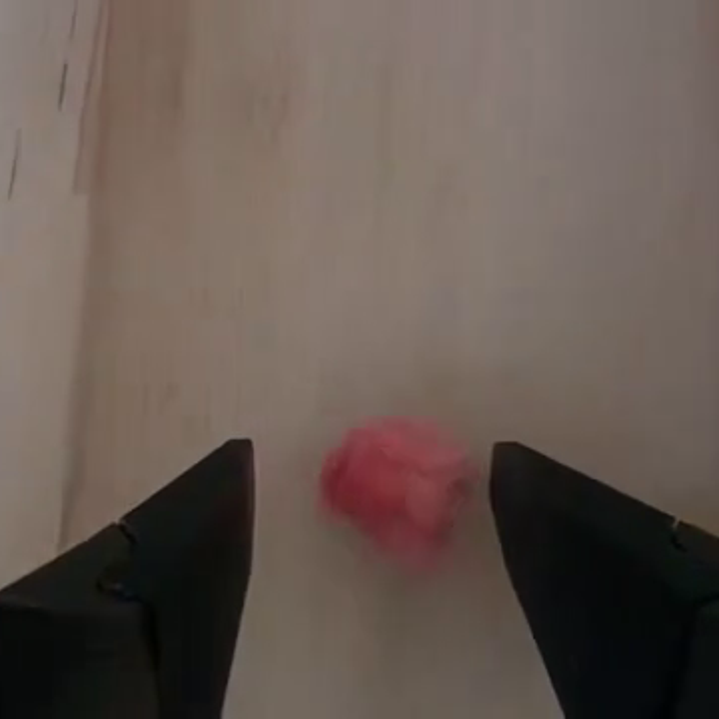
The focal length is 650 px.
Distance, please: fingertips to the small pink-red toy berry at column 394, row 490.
0.014 m.
